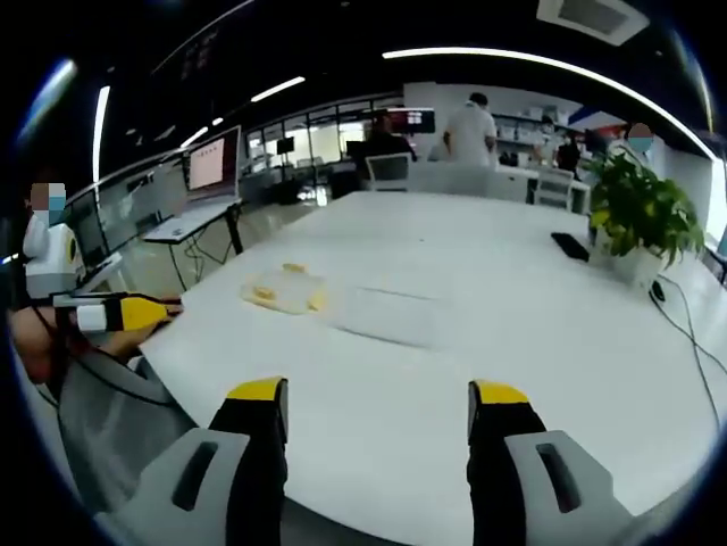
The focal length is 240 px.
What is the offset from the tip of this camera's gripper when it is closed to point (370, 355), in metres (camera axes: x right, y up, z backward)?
(-0.014, -0.047, -0.174)

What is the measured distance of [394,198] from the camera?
105.0 cm

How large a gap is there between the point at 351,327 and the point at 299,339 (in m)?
0.08

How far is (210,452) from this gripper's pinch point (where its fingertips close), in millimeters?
102

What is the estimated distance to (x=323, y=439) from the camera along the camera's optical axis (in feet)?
0.66

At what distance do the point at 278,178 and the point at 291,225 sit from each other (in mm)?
4809

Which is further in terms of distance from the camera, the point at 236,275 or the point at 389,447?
the point at 236,275

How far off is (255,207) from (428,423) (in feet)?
17.50

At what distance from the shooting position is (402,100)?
456.2 cm

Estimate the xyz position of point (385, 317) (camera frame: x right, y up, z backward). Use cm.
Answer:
(1.9, -6.3, -36.4)

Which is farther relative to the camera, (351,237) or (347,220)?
(347,220)

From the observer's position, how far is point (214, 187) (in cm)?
64.6

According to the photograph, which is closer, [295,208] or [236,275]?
[236,275]

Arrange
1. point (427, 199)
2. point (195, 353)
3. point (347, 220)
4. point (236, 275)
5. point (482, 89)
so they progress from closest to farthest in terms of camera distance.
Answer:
point (195, 353), point (236, 275), point (347, 220), point (427, 199), point (482, 89)

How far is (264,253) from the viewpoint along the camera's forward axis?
62.8cm

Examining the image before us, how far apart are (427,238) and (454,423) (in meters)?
0.49

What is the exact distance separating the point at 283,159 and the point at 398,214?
5.02 meters

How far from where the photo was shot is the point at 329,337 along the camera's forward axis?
337 mm

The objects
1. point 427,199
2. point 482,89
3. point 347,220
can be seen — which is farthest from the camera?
point 482,89

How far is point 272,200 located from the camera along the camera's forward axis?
4700 mm

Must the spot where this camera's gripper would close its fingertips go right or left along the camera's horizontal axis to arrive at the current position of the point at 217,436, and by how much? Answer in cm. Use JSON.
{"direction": "left", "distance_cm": 6.3}

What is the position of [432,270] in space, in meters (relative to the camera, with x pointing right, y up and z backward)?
(0.118, 0.013, -0.474)

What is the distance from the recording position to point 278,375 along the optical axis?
26.8 cm

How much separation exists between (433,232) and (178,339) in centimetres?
66.6

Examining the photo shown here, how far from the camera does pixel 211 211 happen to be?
0.60 metres

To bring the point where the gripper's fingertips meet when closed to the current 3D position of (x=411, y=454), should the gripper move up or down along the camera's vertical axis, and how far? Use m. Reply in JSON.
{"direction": "down", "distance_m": 0.115}

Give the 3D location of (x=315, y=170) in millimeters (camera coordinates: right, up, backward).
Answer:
(-1283, 2354, -4848)
